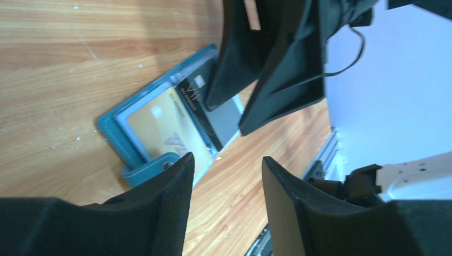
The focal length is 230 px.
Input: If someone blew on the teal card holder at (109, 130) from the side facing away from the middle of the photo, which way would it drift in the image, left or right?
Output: Right.
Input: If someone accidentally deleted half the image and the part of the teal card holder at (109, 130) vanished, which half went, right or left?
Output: Left.
